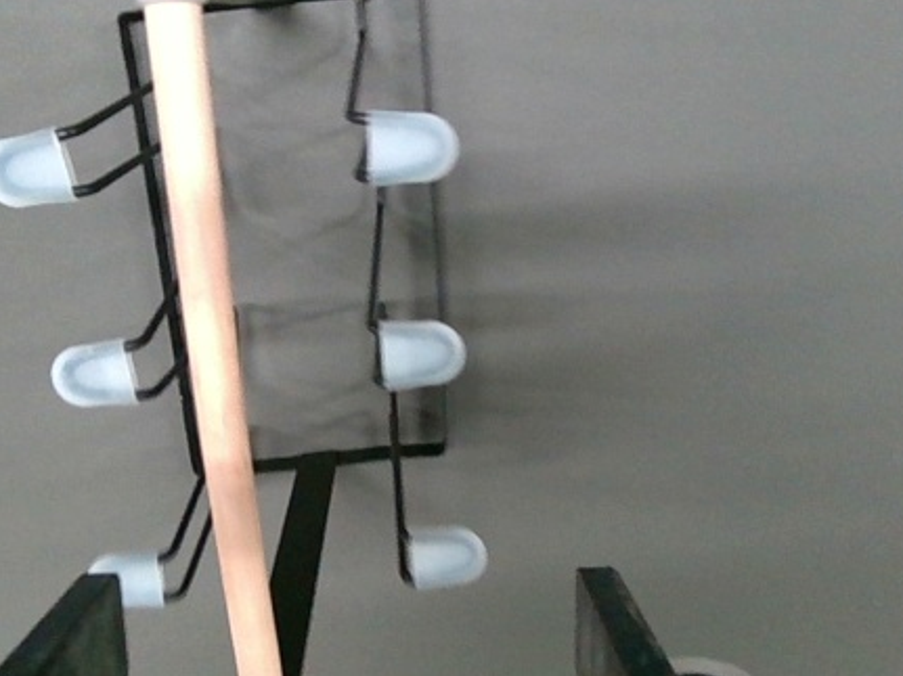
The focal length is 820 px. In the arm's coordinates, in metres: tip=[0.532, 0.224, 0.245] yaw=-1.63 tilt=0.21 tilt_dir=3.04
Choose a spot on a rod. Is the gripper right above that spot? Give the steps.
Rod: pixel (212, 333)
Spot straight below the gripper: (386, 303)
Error right in the picture: about -0.041 m
Error up in the picture: about 0.042 m, after correcting for the viewing angle (in raw pixels, the point is below the landing spot)
Picture right, in the arm's axes = (cos(yaw), sin(yaw)) = (cos(-1.63), sin(-1.63)) = (-0.059, -0.998)
Picture up, in the arm's axes = (-sin(yaw), cos(yaw)) = (0.998, -0.059)
Move = error right * picture right + error up * picture up = -0.041 * (-0.059, -0.998) + 0.042 * (0.998, -0.059) = (0.044, 0.038) m
New position = tip + move = (0.532, 0.224) + (0.044, 0.038) = (0.576, 0.262) m
Length of the move = sqrt(0.044^2 + 0.038^2) = 0.058 m
Lined up (within 0.02 m)? 0.058 >= 0.02, so no
